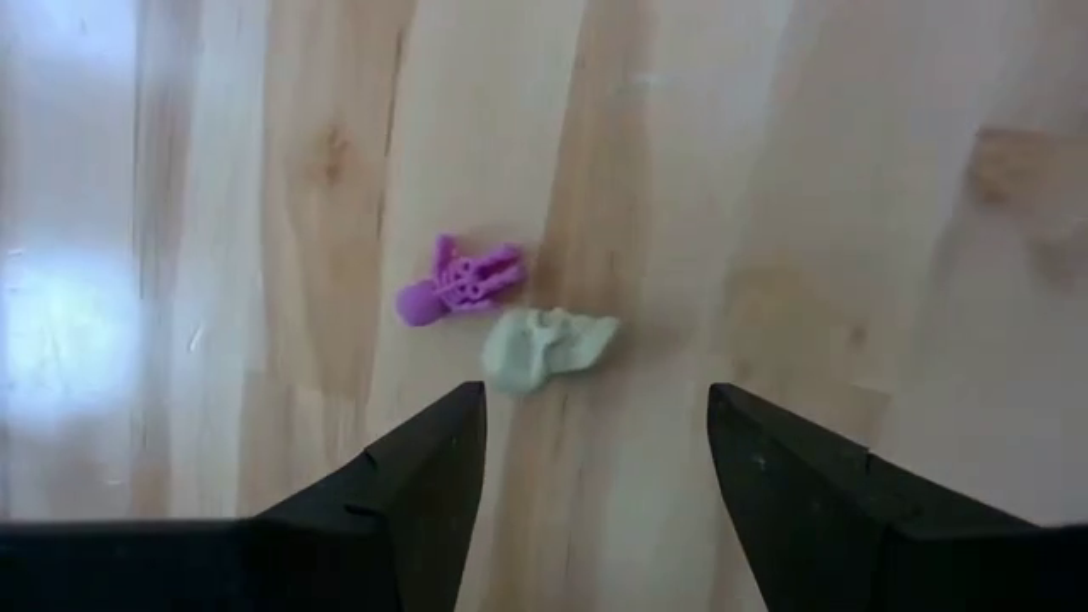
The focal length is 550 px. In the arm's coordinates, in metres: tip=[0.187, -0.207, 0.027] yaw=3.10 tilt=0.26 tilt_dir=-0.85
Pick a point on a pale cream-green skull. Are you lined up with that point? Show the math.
Pale cream-green skull: at (546, 342)
Where the gripper would land: (612, 361)
Offset right in the picture ≈ -0.015 m
Offset up in the picture ≈ 0.007 m
Picture right, in the arm's axes = (cos(yaw), sin(yaw)) = (cos(3.10), sin(3.10)) = (-0.999, 0.042)
Picture up, in the arm's axes = (-sin(yaw), cos(yaw)) = (-0.042, -0.999)
Move = offset right × picture right + offset up × picture up = -0.015 × (-0.999, 0.042) + 0.007 × (-0.042, -0.999) = (0.015, -0.008) m
Goal = tip + move = (0.187, -0.207) + (0.015, -0.008) = (0.202, -0.215) m
Distance to move = √(0.015² + (-0.008)²) = 0.017 m
Lined up (within 0.02 m)? 0.017 < 0.02, so yes
